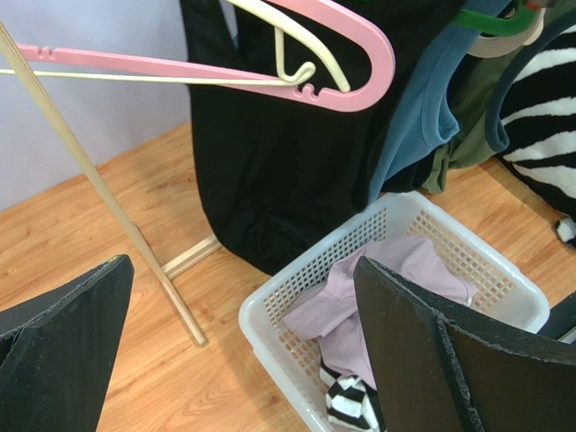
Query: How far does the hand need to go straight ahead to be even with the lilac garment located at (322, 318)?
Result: Close to 6.5 in.
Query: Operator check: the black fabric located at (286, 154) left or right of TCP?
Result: Right, no doubt.
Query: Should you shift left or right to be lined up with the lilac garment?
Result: Right.
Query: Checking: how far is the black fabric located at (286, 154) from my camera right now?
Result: Maybe 22.4 in.
